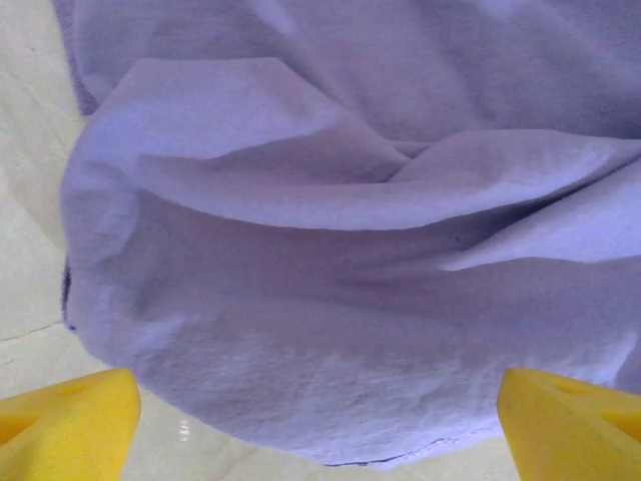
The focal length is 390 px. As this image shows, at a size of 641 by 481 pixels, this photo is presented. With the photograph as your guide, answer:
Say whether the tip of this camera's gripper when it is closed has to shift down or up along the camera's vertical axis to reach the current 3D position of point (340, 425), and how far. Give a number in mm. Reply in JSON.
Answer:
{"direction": "down", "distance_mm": 26}

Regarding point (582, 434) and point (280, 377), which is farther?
point (280, 377)

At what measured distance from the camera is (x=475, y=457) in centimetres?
15.2

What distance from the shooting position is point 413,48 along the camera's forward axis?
0.500 feet

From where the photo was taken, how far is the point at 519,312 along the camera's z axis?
0.472 ft

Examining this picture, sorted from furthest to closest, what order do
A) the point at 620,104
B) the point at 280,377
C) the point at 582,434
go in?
the point at 620,104
the point at 280,377
the point at 582,434

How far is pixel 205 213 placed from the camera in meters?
0.146

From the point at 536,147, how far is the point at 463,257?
45 millimetres

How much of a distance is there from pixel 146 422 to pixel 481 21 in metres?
0.204

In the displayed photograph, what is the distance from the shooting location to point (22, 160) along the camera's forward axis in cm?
15.0

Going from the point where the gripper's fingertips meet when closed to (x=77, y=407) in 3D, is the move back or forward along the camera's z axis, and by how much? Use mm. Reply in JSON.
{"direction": "back", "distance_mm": 21}

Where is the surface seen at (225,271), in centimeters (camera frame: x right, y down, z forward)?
(-3.3, 1.1, 14.5)

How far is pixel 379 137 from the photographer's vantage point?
0.146 m

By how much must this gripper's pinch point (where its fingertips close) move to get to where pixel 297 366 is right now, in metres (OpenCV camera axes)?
(-0.007, 0.007, 0.041)

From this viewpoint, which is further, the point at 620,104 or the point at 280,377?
the point at 620,104

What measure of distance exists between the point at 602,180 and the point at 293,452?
14.3 centimetres

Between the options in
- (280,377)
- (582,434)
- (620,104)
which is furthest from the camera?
(620,104)

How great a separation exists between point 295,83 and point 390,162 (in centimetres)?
4.5

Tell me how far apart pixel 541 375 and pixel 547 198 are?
0.081m

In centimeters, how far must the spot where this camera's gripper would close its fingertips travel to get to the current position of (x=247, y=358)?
4.8

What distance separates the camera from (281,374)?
0.133 meters

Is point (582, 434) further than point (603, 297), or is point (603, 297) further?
point (603, 297)

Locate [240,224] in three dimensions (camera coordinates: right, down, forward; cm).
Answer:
(-2.8, -0.6, 14.7)

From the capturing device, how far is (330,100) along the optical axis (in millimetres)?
144

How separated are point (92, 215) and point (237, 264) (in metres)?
0.055

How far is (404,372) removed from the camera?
13.3 centimetres

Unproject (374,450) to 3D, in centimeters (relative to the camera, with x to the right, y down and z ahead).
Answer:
(2.0, 7.1, 13.4)
